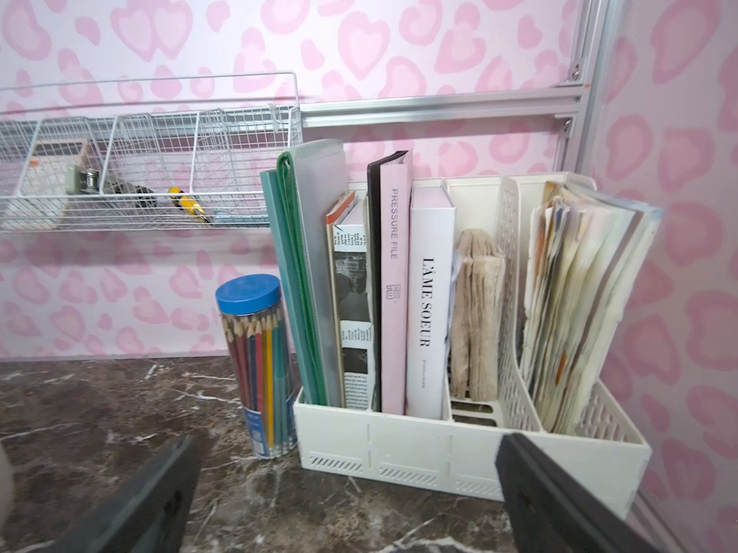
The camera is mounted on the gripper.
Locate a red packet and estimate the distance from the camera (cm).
I can't answer that: there isn't a red packet in the photo.
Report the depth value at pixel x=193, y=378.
50.5 centimetres
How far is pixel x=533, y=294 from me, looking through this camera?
33.4 centimetres
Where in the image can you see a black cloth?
No black cloth in view, so I can't say.
